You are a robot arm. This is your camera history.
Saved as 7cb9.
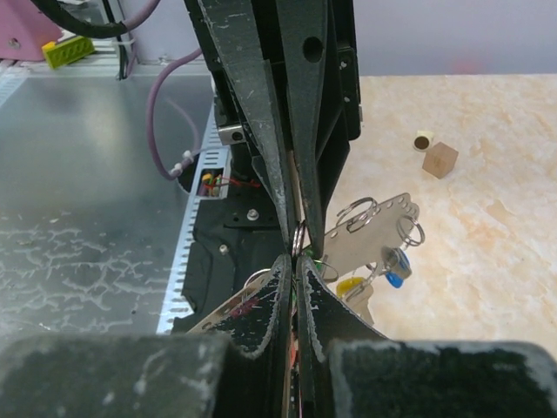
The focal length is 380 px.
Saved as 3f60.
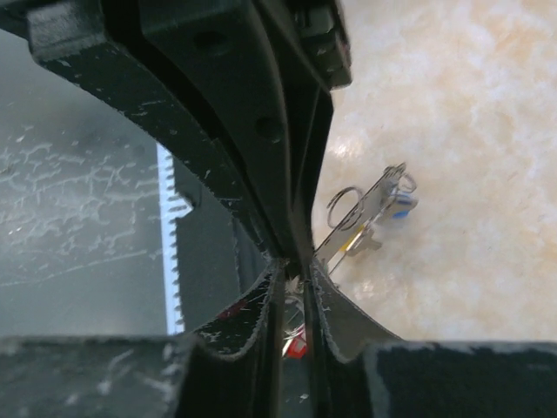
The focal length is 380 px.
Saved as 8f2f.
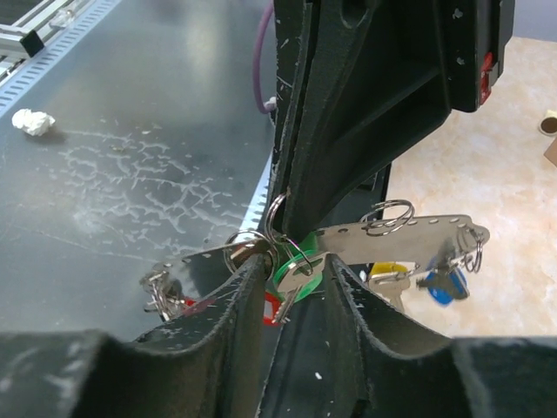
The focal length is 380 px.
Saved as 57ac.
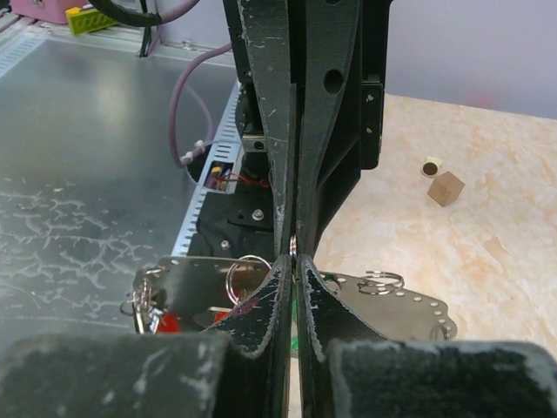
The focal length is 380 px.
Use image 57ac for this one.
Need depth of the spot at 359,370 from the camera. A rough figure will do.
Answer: 3 cm
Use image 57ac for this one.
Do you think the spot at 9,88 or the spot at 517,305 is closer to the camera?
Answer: The spot at 517,305
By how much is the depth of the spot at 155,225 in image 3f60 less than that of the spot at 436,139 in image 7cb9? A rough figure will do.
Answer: 18 cm
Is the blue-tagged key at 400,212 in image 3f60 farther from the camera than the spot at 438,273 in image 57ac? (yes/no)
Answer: No
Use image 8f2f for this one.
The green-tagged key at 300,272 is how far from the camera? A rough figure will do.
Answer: 15 cm
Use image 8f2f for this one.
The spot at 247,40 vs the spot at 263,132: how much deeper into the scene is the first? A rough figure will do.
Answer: 11 cm
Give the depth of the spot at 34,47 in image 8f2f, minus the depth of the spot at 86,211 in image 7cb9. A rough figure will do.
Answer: 9 cm
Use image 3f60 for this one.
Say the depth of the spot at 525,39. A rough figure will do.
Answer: 32 cm
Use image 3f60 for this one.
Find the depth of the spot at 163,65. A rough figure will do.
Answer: 9 cm
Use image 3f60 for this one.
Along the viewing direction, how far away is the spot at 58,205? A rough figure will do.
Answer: 38 cm
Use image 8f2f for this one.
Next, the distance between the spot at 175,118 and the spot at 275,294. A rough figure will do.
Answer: 37 cm
